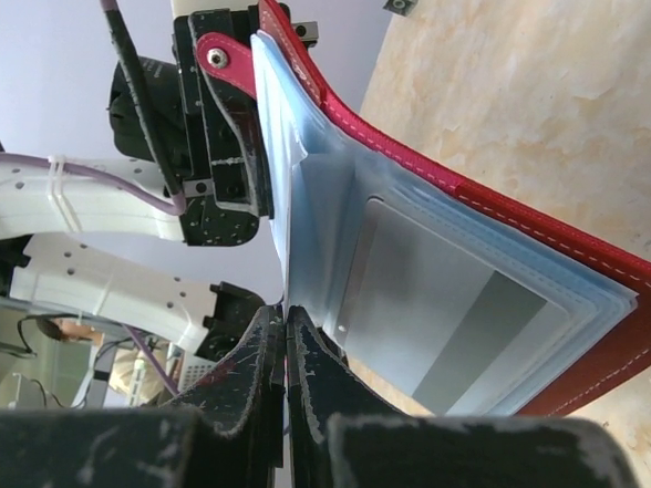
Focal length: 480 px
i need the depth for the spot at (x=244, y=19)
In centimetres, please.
About 24.4 centimetres.
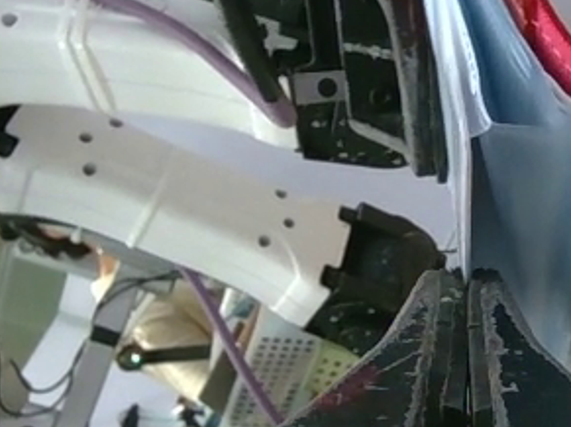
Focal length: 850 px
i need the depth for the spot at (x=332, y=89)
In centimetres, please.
About 26.1 centimetres.
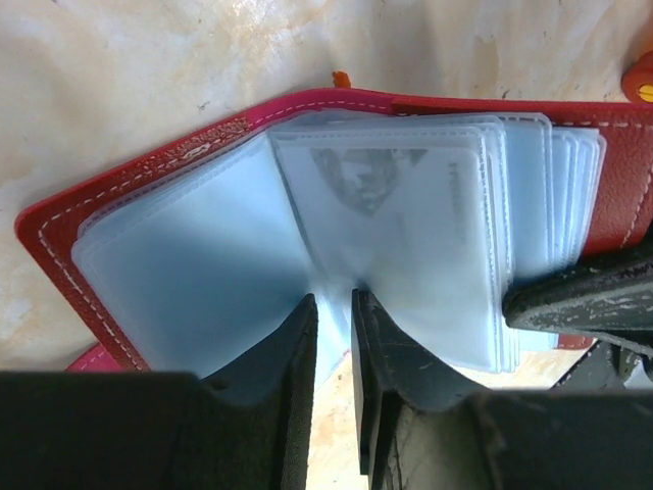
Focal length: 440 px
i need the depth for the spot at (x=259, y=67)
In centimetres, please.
About 11.2 centimetres.
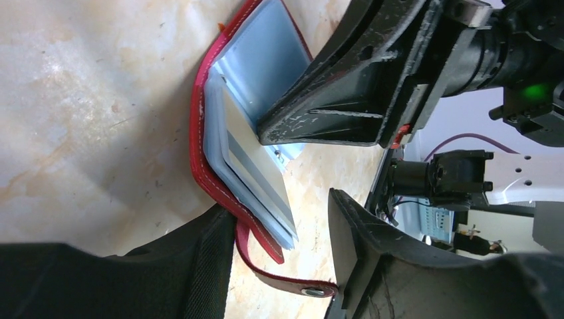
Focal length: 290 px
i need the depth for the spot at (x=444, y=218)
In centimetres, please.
About 81.6 centimetres.
